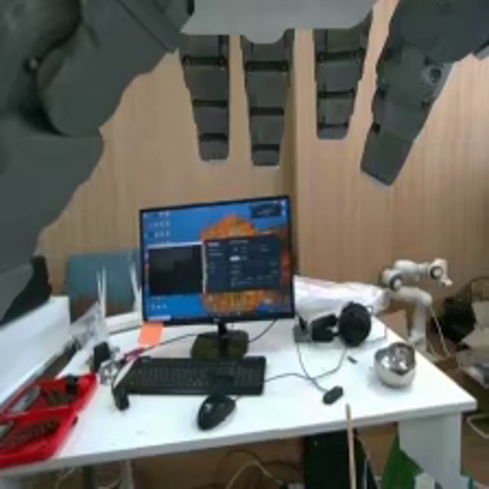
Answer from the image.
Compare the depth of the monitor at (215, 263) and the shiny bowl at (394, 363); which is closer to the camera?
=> the shiny bowl
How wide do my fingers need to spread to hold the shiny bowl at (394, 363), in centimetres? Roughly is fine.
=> 11cm
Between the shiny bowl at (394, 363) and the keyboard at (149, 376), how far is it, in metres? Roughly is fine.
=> 0.71m
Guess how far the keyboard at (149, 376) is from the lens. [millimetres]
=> 918mm
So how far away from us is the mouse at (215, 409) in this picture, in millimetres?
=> 731mm
